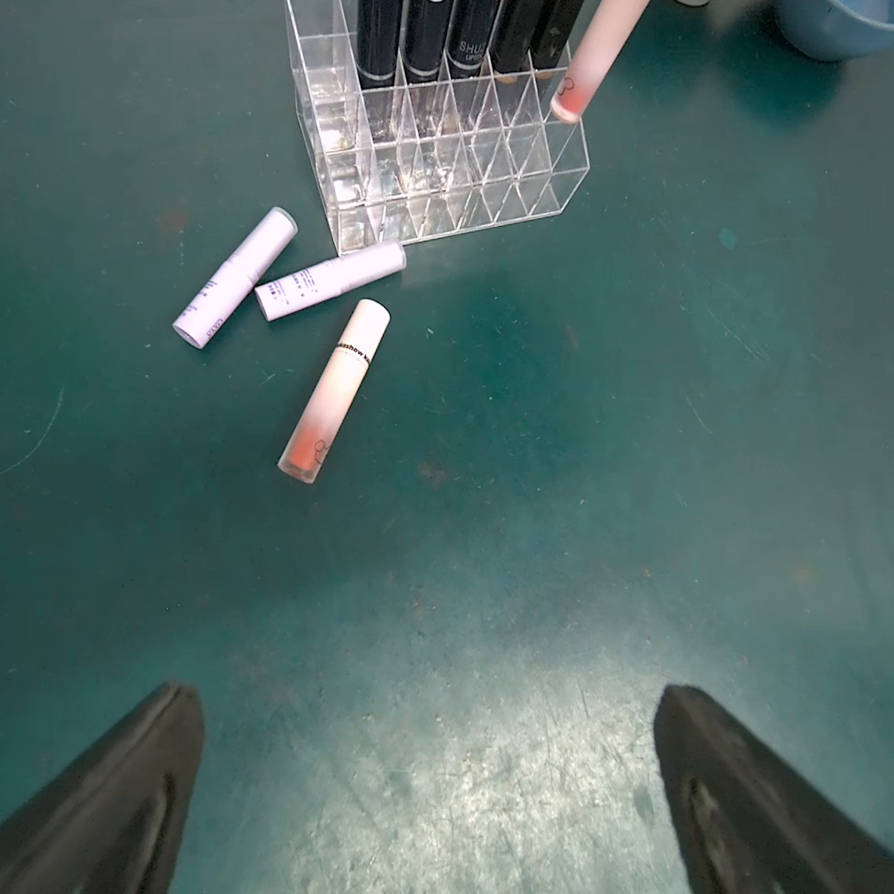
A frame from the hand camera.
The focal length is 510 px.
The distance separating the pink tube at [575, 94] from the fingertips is 27.4 cm.
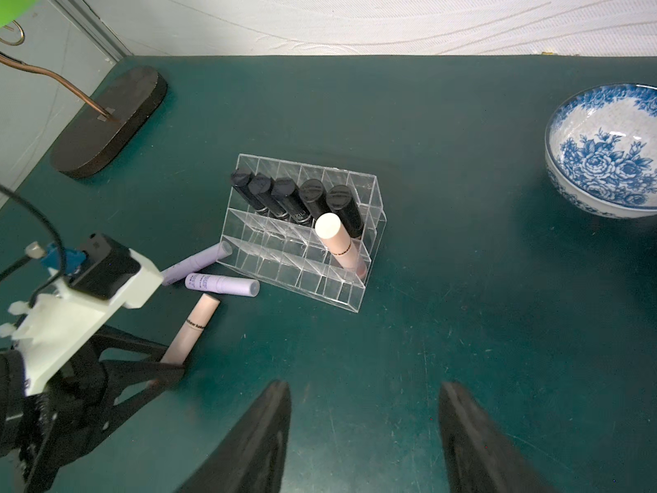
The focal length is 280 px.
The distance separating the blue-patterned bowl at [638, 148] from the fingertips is 32.0 cm.
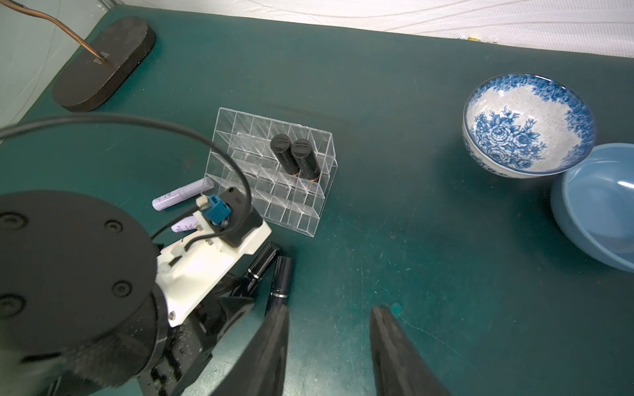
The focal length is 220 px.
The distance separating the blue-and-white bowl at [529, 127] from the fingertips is 32.5 cm.
